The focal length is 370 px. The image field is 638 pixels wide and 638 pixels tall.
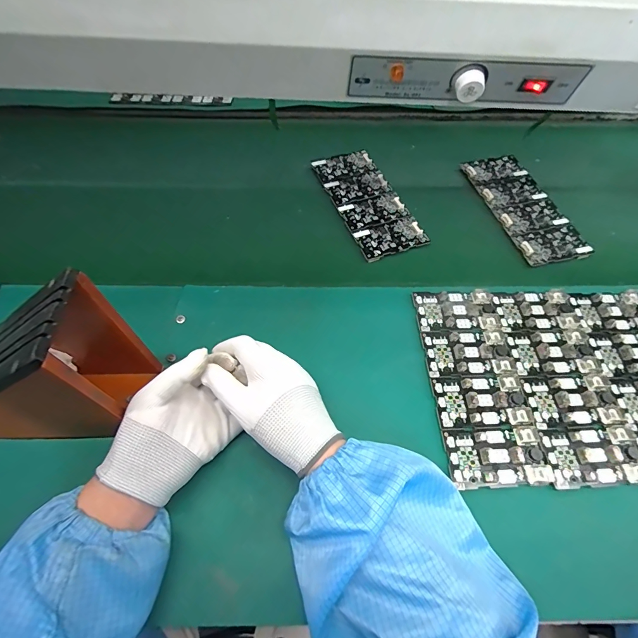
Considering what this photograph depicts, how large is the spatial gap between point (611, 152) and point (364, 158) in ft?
1.446

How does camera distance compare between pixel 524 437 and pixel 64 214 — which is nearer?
pixel 524 437

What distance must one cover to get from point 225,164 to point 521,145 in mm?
518

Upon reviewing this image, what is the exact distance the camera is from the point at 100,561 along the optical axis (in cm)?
27.7

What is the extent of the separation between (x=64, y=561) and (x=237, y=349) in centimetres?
20.2

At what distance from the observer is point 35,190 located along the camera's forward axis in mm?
609

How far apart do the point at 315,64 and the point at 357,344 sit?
0.970 feet

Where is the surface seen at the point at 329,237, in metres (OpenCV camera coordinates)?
(0.015, -0.119, 0.544)

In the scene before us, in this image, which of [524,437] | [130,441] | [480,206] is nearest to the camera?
[130,441]

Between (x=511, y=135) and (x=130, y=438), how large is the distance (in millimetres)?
740

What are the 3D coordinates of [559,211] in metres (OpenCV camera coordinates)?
(0.365, -0.164, 0.567)

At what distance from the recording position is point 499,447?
0.378 metres

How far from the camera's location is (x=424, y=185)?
603mm

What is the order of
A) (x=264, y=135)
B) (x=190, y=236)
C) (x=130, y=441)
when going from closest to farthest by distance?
(x=130, y=441)
(x=264, y=135)
(x=190, y=236)

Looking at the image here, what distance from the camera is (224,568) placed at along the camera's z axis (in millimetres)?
328

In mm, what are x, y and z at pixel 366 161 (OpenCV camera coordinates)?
(80, -264, 626)

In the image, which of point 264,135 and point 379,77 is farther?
point 264,135

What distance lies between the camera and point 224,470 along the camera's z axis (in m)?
0.368

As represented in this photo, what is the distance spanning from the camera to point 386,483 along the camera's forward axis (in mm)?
280

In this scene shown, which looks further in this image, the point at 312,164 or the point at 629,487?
the point at 312,164

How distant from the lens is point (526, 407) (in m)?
0.397

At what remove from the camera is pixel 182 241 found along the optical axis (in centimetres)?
71.5

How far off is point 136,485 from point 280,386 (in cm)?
14.2
